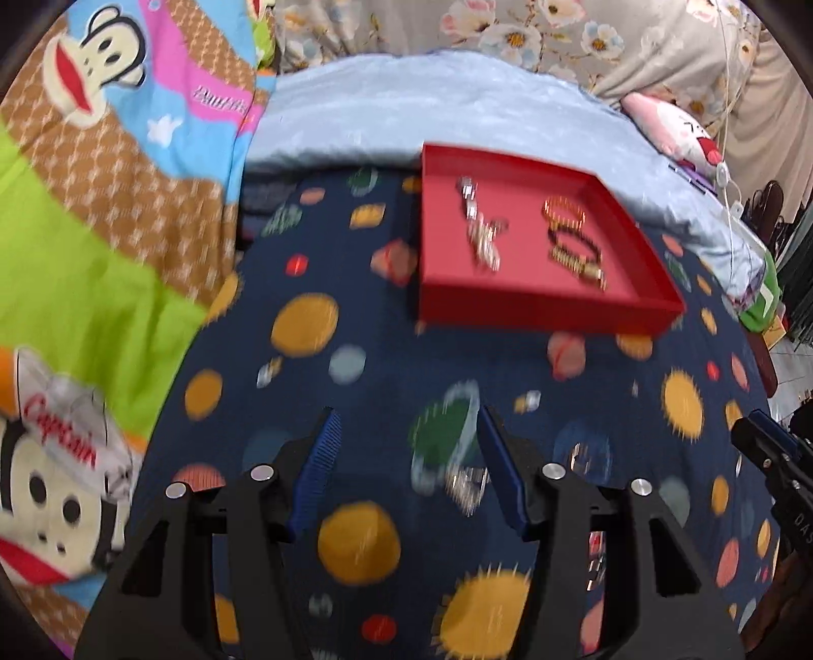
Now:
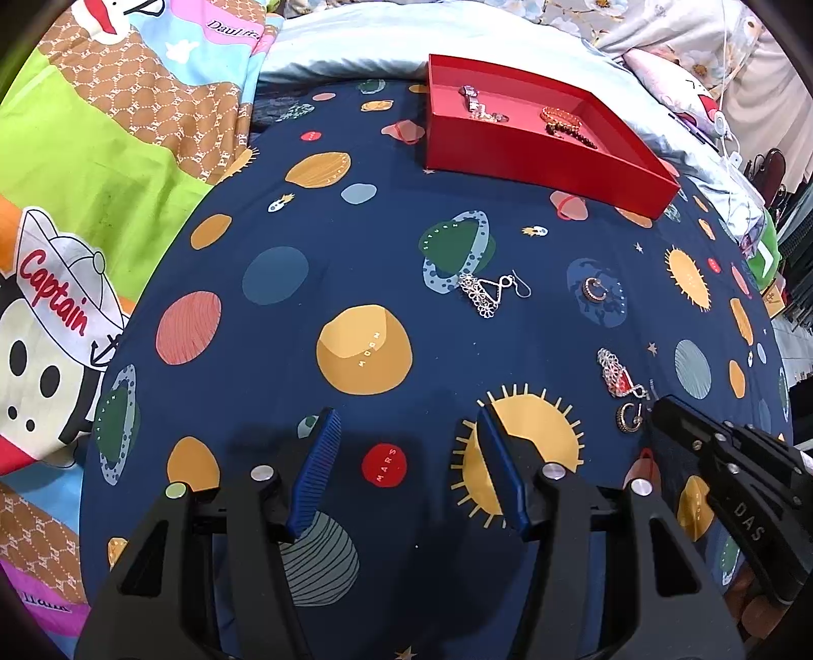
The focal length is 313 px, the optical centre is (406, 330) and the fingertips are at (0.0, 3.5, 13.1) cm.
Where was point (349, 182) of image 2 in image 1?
[337, 344]
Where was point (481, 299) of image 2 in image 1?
[465, 493]
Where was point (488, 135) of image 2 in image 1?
[484, 298]
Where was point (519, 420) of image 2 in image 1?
[491, 592]
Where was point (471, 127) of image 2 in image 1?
[464, 291]
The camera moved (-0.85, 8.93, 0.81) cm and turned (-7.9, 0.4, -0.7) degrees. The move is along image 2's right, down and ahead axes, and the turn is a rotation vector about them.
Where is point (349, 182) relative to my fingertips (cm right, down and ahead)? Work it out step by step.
In image 1: (337, 344)
Lens distortion: too large to triangulate
Depth by eye ≈ 20.9 cm
Right of the camera ≈ -4.2 cm
Down from the camera ≈ -10.9 cm
From the fingertips = (right, down, depth) − fingertips = (-4.2, -10.9, 20.9) − (0.0, 3.5, 13.1) = (-4.2, -14.4, 7.8) cm
Between the fingers? no
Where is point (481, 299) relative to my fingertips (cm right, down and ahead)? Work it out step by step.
In image 1: (465, 493)
Lens distortion: too large to triangulate
Depth by eye ≈ 16.7 cm
Right of the camera = (x − centre x) × depth / focal length = (481 − 406) × 16.7 / 313 = 4.0 cm
Down from the camera = (y − centre y) × depth / focal length = (299 − 330) × 16.7 / 313 = -1.7 cm
From the fingertips = (right, down, depth) − fingertips = (4.0, -1.7, 16.7) − (0.0, 3.5, 13.1) = (4.0, -5.2, 3.6) cm
Between the fingers? no
